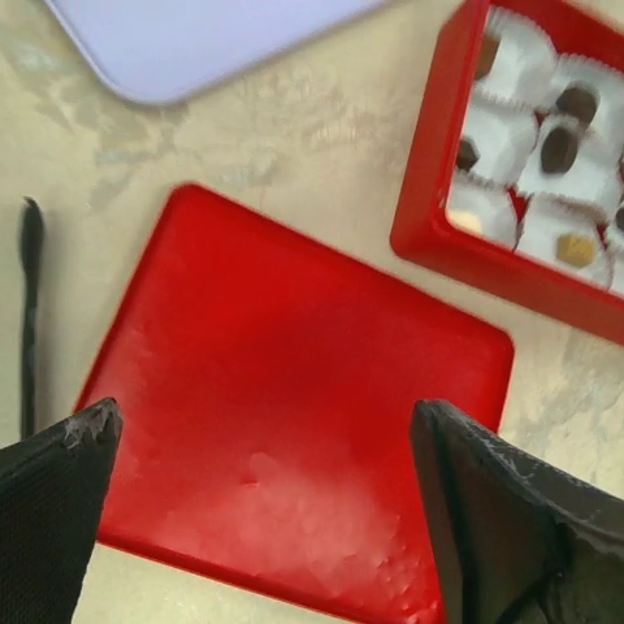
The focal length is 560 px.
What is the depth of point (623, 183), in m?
0.430
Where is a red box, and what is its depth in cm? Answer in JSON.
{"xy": [434, 246], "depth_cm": 33.8}
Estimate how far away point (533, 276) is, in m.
0.342
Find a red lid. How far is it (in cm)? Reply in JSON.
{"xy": [273, 356], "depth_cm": 33.4}
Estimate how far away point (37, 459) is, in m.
0.099
